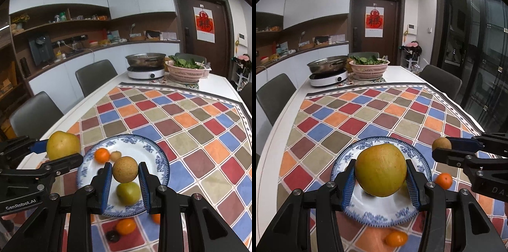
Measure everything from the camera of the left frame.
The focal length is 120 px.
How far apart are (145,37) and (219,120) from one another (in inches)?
73.83

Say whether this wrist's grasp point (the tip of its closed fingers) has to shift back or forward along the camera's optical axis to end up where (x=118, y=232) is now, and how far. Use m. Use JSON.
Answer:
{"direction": "forward", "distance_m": 0.022}

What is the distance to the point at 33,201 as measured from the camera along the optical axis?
61 millimetres

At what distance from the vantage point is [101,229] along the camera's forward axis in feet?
0.54

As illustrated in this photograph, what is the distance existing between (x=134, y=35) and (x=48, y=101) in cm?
179.6

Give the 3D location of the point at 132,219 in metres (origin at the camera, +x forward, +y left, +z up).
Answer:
(0.176, -0.014, -0.178)

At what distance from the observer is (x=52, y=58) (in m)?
1.05

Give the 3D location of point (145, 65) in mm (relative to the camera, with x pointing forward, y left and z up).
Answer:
(633, -116, 357)

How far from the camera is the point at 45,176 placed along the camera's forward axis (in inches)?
3.44

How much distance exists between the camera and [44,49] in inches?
35.68

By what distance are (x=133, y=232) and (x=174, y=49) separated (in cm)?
193.0

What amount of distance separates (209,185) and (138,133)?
0.798 feet

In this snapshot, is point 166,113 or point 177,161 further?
point 166,113

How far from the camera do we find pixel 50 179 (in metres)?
0.09

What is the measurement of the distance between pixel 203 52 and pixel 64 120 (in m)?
2.30

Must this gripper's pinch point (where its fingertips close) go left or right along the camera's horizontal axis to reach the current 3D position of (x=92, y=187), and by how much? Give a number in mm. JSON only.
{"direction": "left", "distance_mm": 23}

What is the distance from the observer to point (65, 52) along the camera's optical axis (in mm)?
1194

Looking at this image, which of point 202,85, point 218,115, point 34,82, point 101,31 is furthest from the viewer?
point 101,31

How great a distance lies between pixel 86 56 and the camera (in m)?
1.10

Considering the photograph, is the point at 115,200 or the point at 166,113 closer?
the point at 115,200

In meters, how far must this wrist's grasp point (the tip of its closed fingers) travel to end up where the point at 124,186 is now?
0.09

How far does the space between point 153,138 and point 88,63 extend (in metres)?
1.21

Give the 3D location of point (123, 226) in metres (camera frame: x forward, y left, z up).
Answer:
(0.149, 0.003, -0.169)

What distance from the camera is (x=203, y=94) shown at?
0.49 meters

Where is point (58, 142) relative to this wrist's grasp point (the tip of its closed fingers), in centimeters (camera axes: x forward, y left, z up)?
(0.1, 8.3, 2.5)

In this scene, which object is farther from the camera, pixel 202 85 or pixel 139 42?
pixel 139 42

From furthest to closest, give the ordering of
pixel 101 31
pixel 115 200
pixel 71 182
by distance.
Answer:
pixel 101 31 > pixel 71 182 > pixel 115 200
